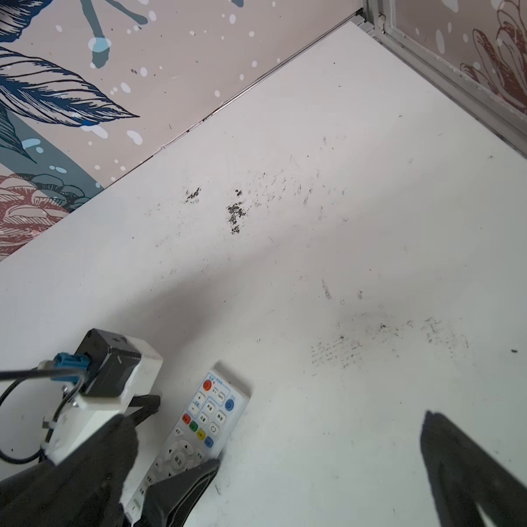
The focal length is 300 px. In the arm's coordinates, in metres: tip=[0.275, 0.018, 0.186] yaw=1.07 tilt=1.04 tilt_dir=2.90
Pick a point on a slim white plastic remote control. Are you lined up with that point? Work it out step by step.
Slim white plastic remote control: at (196, 440)
Where the gripper would land if lowered vertically: (364, 433)
Offset right in the image ~ -0.153 m
Offset up in the image ~ -0.003 m
Image right, in the arm's axes = (cos(yaw), sin(yaw)) = (cos(1.07), sin(1.07)) = (0.480, 0.877)
Image up, in the arm's axes = (-sin(yaw), cos(yaw)) = (-0.877, 0.480)
Move = offset right * image right + offset up * image up = -0.153 * (0.480, 0.877) + (-0.003) * (-0.877, 0.480) = (-0.071, -0.136) m
Goal = tip + move = (0.275, 0.018) + (-0.071, -0.136) = (0.204, -0.118) m
Length of the move = sqrt((-0.071)**2 + (-0.136)**2) = 0.153 m
Lined up (within 0.02 m)? 0.153 >= 0.02, so no
